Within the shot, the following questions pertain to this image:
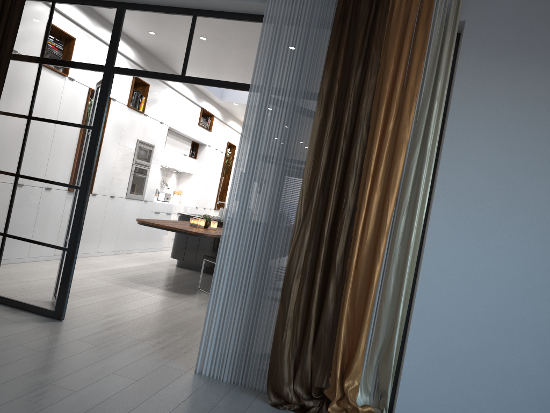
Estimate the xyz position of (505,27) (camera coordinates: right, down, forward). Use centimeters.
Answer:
(150, -108, 311)

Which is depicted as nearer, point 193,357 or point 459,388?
point 459,388

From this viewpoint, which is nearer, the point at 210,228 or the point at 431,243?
the point at 431,243

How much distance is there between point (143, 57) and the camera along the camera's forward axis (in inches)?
155

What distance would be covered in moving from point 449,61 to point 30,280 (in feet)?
12.1

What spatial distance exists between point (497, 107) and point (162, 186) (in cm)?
812

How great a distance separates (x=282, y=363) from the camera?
119 inches

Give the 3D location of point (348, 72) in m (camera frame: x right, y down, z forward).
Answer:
(0.50, -0.82, 3.22)

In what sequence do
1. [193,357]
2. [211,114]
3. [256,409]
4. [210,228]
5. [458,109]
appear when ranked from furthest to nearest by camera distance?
[211,114]
[210,228]
[193,357]
[458,109]
[256,409]

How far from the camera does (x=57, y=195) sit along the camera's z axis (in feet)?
13.2

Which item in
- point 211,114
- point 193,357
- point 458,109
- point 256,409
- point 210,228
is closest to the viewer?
point 256,409

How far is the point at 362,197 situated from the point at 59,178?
2576 millimetres

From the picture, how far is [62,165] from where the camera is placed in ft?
13.2

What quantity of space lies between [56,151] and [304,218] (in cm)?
232

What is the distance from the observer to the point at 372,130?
10.4 feet

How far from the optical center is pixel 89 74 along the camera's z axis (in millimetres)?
4042

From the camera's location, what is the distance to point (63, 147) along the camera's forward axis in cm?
405

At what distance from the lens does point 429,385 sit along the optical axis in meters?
3.05

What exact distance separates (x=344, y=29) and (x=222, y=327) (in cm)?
221

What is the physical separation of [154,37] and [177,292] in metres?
3.20

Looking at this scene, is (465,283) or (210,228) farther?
(210,228)

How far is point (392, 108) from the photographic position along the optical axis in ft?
10.3

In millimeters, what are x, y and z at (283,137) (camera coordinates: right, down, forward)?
(62, -394, 3353)
